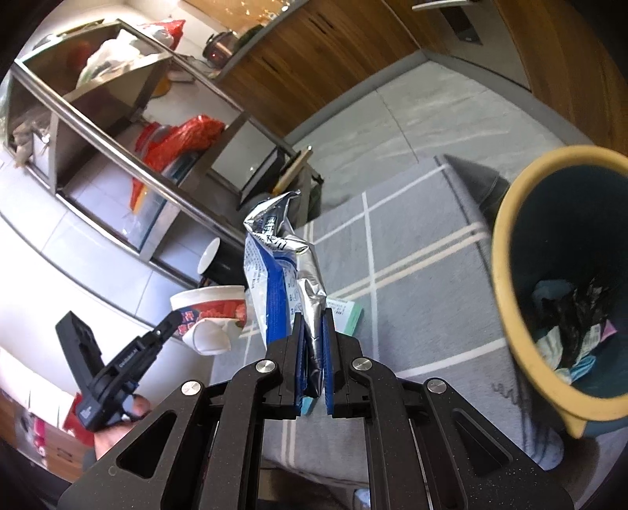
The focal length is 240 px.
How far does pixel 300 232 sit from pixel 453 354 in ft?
1.165

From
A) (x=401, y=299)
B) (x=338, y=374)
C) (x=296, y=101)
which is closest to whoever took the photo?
(x=338, y=374)

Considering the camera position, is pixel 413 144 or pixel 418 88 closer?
pixel 413 144

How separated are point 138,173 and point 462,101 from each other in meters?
1.070

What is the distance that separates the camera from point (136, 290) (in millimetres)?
607

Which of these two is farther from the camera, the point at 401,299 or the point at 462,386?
the point at 401,299

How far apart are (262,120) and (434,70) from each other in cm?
120.7

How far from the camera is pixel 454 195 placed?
255mm

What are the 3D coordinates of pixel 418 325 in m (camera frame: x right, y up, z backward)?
(0.102, -0.066, -0.218)

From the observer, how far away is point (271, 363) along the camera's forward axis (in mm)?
78

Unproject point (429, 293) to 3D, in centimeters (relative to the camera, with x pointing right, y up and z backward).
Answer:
(11.7, -3.6, -22.6)

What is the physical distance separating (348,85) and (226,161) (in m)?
0.930

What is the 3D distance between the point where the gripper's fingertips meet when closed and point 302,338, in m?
0.034

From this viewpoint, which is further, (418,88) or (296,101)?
(296,101)

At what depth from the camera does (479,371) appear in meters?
0.150

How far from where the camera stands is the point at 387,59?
1073mm

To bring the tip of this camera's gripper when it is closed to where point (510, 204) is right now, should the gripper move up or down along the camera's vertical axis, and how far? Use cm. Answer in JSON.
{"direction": "up", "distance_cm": 8.7}

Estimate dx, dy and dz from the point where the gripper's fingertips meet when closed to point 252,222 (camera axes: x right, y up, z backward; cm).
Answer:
(-4.1, 6.0, -2.0)

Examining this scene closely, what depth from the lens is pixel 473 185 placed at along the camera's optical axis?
12.14 inches

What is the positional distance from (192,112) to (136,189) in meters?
0.850

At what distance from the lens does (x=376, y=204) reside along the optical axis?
13.91 inches

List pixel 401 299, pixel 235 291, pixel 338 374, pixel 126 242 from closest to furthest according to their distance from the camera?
pixel 338 374 < pixel 401 299 < pixel 235 291 < pixel 126 242

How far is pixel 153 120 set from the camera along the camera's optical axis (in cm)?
81.5

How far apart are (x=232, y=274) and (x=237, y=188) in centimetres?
78.6

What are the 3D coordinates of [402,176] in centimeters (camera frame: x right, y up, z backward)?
(13.4, 12.7, -34.2)

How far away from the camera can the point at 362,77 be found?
3.942 ft

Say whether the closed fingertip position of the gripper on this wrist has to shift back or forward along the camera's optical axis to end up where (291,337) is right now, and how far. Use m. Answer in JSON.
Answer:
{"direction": "back", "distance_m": 0.032}
